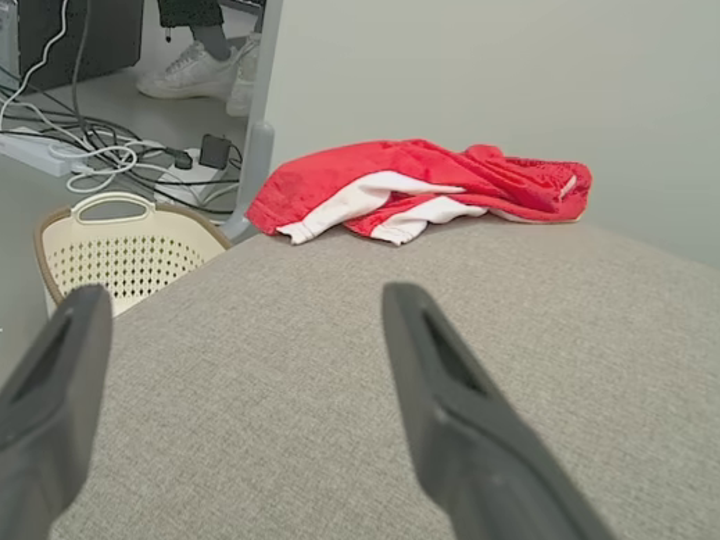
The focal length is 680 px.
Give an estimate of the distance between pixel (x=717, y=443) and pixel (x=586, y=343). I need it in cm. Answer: 8.1 centimetres
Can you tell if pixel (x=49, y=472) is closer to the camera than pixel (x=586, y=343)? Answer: Yes
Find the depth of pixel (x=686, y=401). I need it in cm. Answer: 36.4 centimetres
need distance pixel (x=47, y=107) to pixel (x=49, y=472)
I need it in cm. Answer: 159.8 centimetres
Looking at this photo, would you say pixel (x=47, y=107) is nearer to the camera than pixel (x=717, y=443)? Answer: No
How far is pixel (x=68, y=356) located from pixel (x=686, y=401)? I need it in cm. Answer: 34.8 centimetres
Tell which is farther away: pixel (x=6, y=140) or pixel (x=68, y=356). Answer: Pixel (x=6, y=140)
